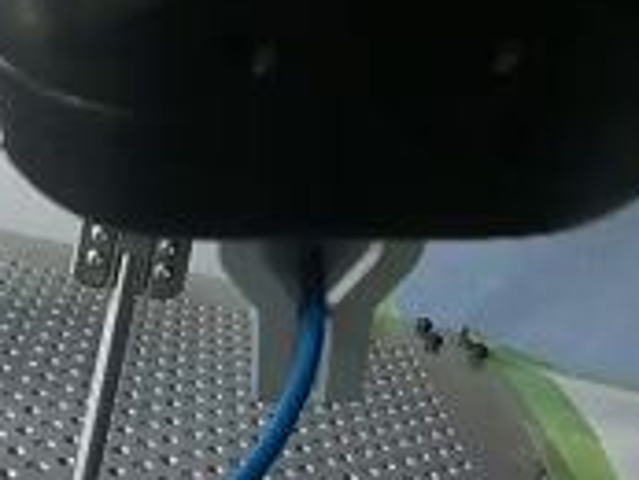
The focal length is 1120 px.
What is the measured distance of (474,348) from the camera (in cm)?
71.3

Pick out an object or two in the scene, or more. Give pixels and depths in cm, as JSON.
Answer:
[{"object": "thin post", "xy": [90, 430], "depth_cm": 32.3}, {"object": "clip", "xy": [134, 256], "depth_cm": 31.1}]

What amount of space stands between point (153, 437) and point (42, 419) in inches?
1.86

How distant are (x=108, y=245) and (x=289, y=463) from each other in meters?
0.20

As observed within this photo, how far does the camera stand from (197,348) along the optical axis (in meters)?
0.59

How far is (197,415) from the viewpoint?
1.653 feet

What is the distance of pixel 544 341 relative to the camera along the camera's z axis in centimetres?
90.3

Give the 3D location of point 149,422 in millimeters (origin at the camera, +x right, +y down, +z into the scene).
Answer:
(-74, 80, 482)

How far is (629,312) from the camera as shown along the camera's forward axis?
36.81 inches

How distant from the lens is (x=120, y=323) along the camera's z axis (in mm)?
317

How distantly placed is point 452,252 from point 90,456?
69.4 centimetres

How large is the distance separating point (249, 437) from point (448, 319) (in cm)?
44.9

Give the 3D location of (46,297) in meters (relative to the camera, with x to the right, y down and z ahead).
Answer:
(-0.149, 0.031, 0.603)

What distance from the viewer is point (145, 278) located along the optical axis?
319 millimetres

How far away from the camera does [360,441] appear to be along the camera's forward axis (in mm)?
523
